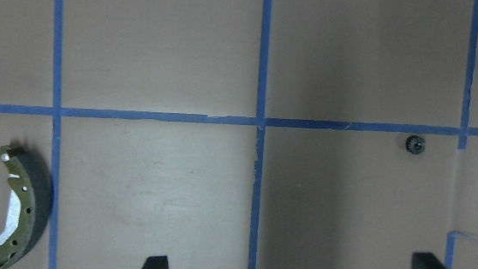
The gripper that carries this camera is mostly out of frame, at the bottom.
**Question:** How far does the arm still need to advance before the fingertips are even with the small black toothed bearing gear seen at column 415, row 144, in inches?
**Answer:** 12.2in

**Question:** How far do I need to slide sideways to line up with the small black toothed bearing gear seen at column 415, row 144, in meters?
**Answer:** right by 0.172m

